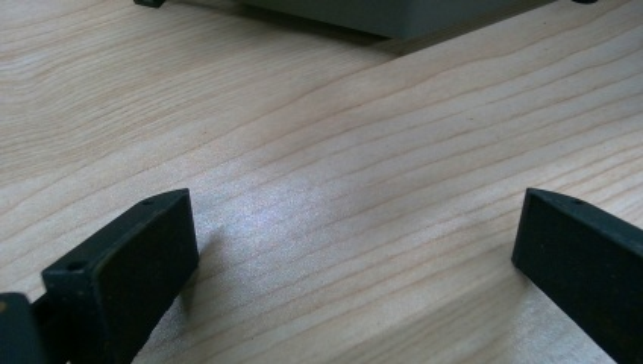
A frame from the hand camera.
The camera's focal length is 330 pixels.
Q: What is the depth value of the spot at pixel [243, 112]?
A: About 10.3 cm.
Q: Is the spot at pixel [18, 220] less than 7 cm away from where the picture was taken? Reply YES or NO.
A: NO.
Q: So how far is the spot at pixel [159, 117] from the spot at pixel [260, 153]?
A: About 3.5 cm.
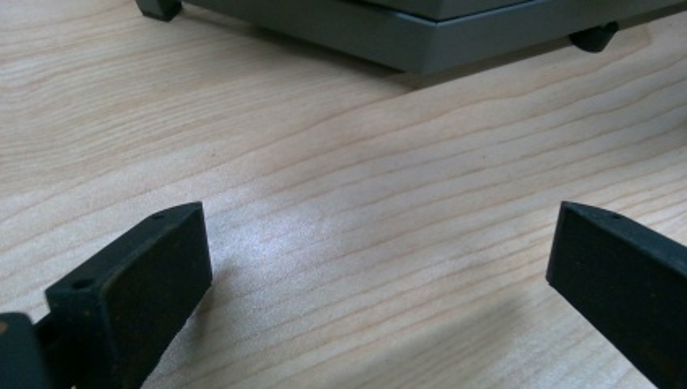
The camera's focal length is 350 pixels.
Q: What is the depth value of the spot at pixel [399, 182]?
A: About 10.3 cm.
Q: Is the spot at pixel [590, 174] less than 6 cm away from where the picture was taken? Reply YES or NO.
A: NO.
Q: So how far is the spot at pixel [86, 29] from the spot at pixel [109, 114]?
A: About 4.3 cm.
